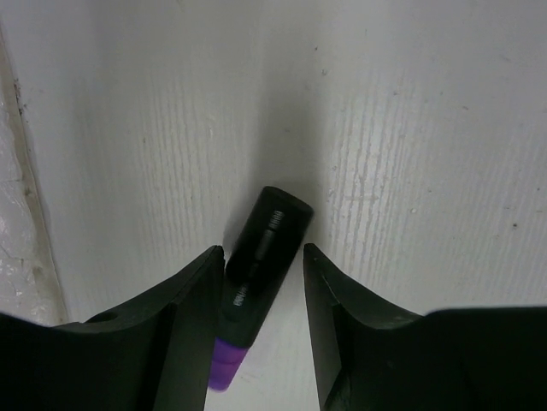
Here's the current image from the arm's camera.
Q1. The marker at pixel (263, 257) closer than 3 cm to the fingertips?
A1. Yes

